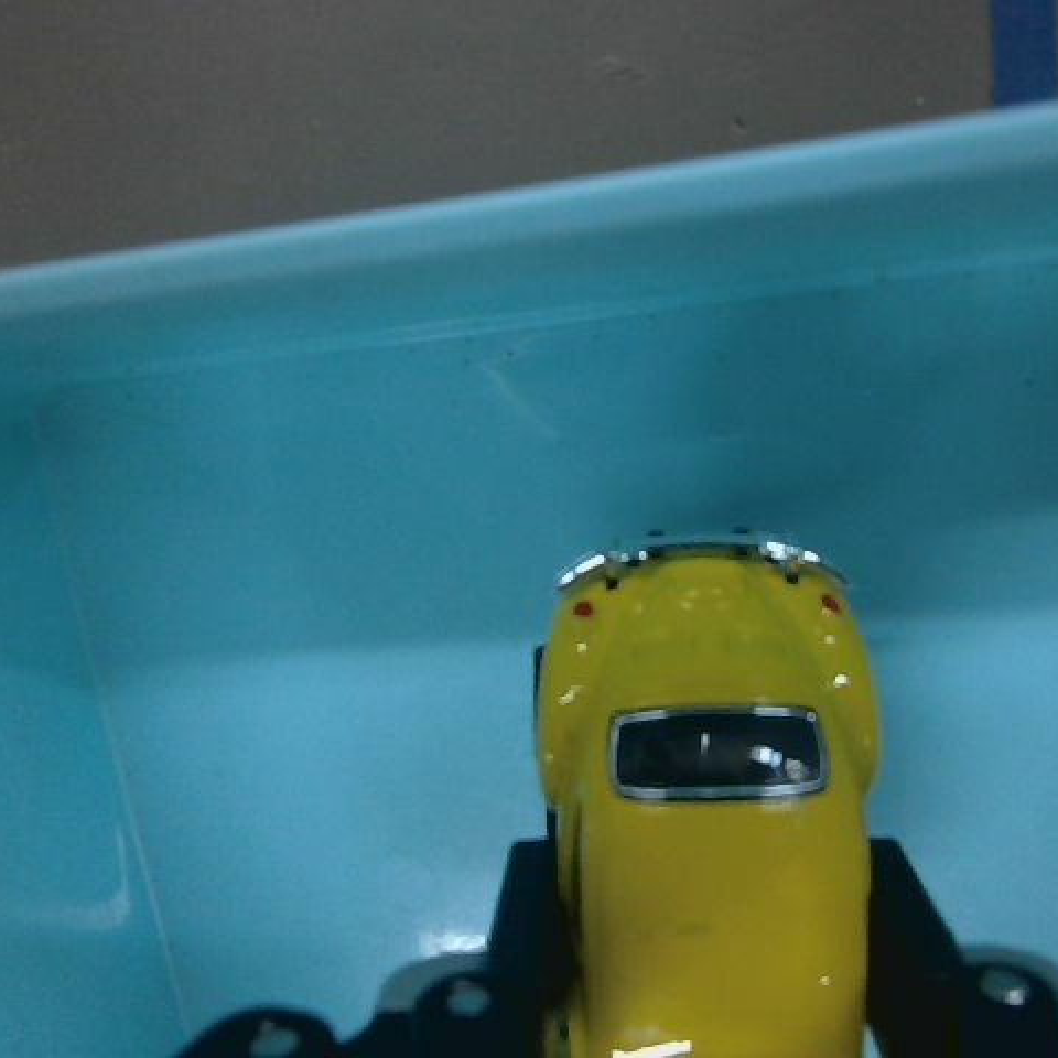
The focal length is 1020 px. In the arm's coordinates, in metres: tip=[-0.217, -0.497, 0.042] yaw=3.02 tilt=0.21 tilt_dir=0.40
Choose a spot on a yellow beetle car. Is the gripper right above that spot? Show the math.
Yellow beetle car: at (708, 715)
Going straight down, the gripper lands at: (727, 798)
Offset right in the image ≈ 0.002 m
Offset up in the image ≈ 0.039 m
Image right, in the arm's axes = (cos(yaw), sin(yaw)) = (cos(3.02), sin(3.02)) = (-0.993, 0.121)
Image up, in the arm's axes = (-sin(yaw), cos(yaw)) = (-0.121, -0.993)
Move = offset right · image right + offset up · image up = 0.002 · (-0.993, 0.121) + 0.039 · (-0.121, -0.993) = (-0.007, -0.038) m
New position = tip + move = (-0.217, -0.497) + (-0.007, -0.038) = (-0.224, -0.535) m
Length of the move = √((-0.007)² + (-0.038)²) = 0.039 m
Lined up (within 0.02 m)? 0.039 ≥ 0.02, so no
